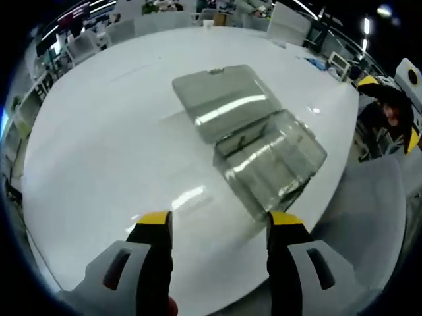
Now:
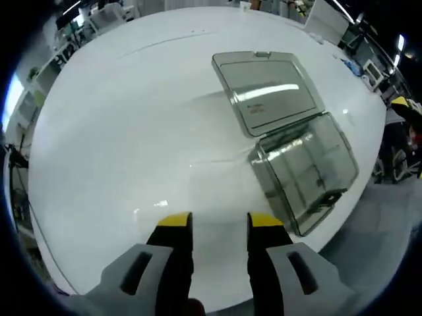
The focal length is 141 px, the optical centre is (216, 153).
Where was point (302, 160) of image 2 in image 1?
[266, 156]
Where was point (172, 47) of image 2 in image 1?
[142, 75]
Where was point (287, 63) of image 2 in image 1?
[240, 74]
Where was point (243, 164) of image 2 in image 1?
[210, 168]
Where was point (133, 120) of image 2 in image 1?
[114, 144]
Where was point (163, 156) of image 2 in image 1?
[142, 171]
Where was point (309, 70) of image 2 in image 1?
[269, 75]
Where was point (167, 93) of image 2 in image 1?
[141, 118]
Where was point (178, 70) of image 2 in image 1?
[148, 96]
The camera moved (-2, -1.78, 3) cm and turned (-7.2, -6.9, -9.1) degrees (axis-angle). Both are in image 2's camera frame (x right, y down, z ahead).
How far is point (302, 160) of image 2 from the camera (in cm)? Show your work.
Same point in image 1: (266, 156)
Lens distortion: too large to triangulate
Estimated depth ≈ 18.5 cm
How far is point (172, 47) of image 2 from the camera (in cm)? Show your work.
Same point in image 1: (142, 75)
Lens distortion: too large to triangulate
Estimated depth ≈ 26.8 cm
